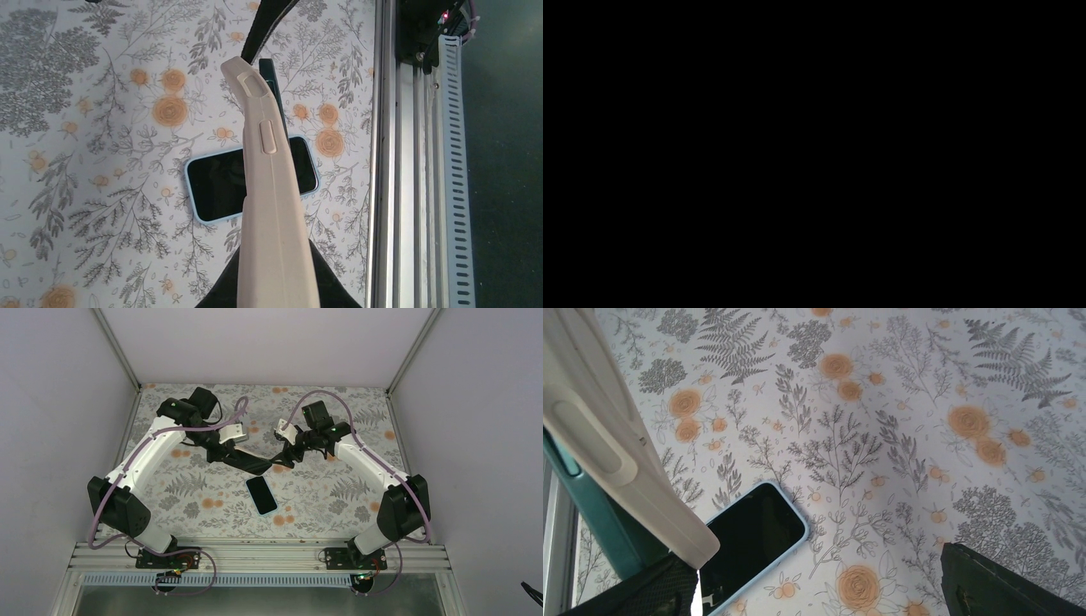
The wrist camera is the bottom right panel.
fingertip move to the phone @ x=603, y=530: Left: 63 millimeters / up: 21 millimeters / back: 10 millimeters.
